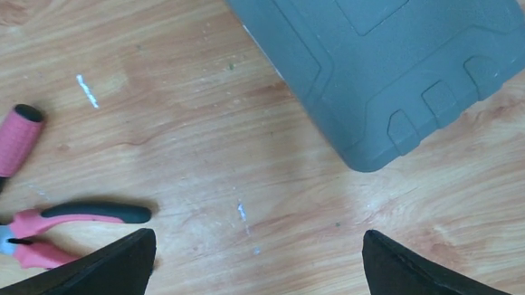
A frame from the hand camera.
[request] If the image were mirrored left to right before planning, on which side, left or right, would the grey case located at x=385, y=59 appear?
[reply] Left.
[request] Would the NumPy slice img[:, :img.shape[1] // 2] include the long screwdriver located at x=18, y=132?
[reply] Yes.
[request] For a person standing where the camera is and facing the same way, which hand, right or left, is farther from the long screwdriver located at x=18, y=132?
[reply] Right.
